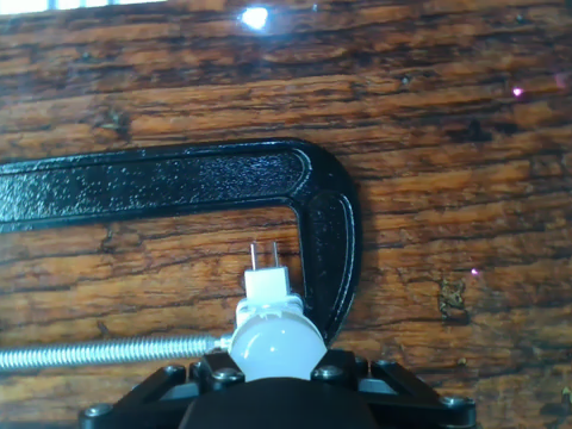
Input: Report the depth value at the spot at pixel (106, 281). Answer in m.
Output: 0.359 m
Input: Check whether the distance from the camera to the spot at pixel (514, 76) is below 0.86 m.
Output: yes
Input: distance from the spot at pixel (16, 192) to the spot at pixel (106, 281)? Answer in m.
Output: 0.080 m
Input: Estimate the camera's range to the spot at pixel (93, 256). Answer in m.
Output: 0.359 m
